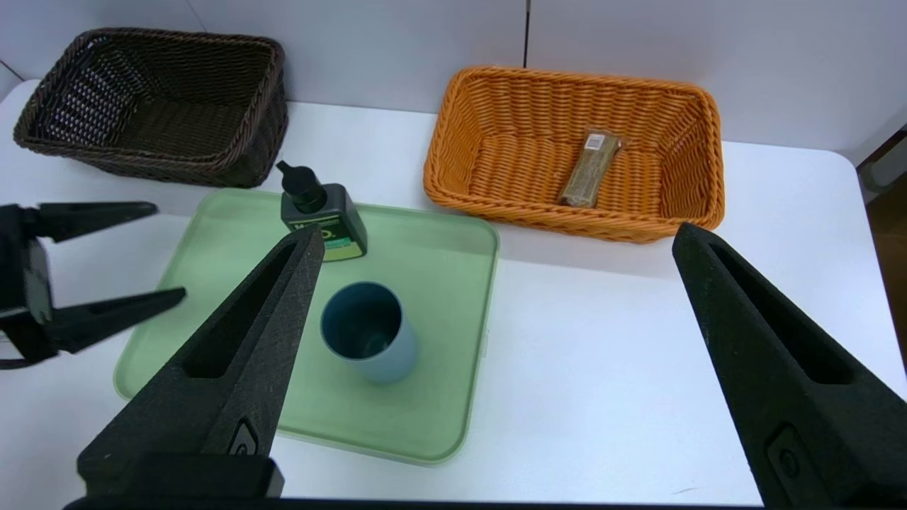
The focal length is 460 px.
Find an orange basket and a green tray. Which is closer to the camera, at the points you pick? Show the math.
Orange basket: at (518, 115), depth ≈ 57.5 cm
Green tray: at (401, 420), depth ≈ 45.0 cm
Depths: 45.0 < 57.5
Closer: green tray
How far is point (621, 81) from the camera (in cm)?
51.9
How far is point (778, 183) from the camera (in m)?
0.549
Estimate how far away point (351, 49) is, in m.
0.569
